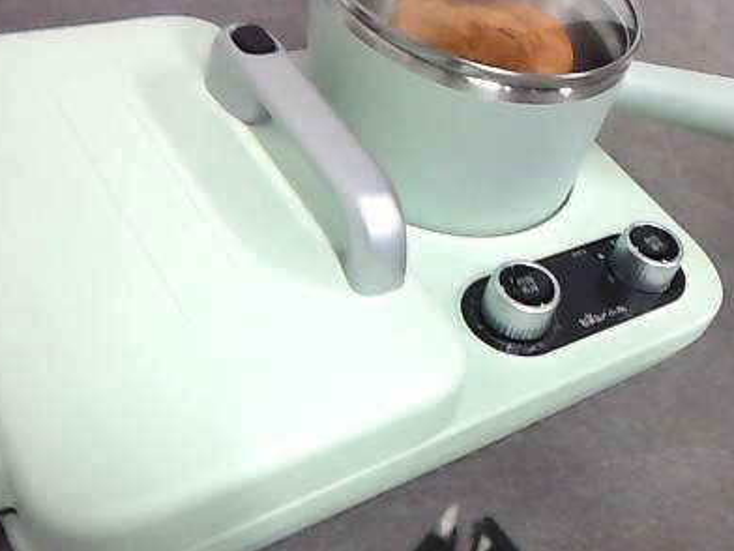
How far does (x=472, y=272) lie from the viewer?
40.3 cm

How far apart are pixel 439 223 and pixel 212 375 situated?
155 mm

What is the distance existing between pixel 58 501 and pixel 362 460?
10.3cm

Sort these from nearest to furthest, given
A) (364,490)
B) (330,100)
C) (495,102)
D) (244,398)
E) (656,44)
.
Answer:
(244,398) → (364,490) → (495,102) → (330,100) → (656,44)

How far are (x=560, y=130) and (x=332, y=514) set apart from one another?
0.197m

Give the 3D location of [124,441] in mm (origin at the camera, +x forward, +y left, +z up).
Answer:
(280, 77, -53)

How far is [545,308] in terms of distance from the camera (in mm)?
367

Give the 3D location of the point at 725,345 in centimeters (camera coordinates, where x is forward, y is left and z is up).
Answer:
(48.0, -21.0, -4.1)

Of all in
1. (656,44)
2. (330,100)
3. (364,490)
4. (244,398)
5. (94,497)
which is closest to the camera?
(94,497)

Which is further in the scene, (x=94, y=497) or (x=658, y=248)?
(x=658, y=248)

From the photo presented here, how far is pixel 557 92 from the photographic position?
1.199 ft

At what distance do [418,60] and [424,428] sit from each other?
0.498 feet

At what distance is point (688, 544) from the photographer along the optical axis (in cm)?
38.2

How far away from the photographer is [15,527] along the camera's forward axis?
0.930 feet

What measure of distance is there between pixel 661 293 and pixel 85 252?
10.43 inches

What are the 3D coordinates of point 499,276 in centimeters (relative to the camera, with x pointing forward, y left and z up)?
(37.6, -5.9, 0.0)

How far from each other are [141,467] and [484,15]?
0.261 metres

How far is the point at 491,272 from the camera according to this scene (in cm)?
40.3

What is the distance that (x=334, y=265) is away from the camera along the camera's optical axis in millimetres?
349

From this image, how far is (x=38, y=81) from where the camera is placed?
1.303 feet

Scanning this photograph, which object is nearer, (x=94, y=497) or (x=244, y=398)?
(x=94, y=497)

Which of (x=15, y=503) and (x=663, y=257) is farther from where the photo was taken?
(x=663, y=257)

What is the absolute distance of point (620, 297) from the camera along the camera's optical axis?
408 mm
